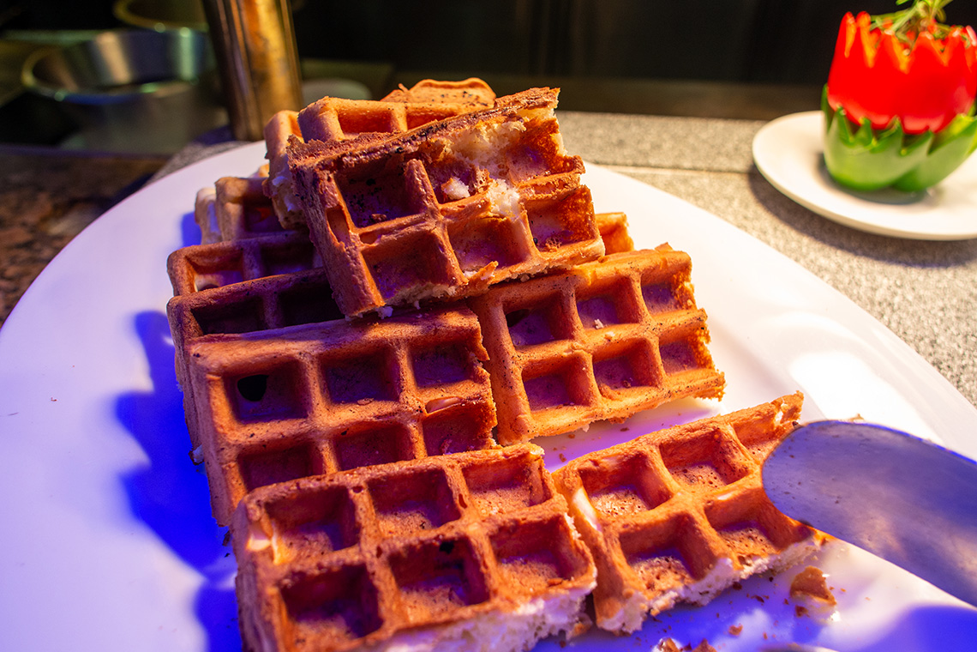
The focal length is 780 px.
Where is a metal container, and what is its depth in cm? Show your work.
Position in the image: (131, 88)
Endpoints: (21, 78), (217, 96)
Span in the image = √((217 − 21)² + (96 − 78)²) = 197 px
Physical span ≈ 16.0 cm
Distance from the camera = focal length × physical span / span in the image = 780 × 16.0 / 197 = 63.4 cm
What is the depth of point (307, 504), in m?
0.289
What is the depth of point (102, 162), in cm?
57.8
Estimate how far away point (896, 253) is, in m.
0.476
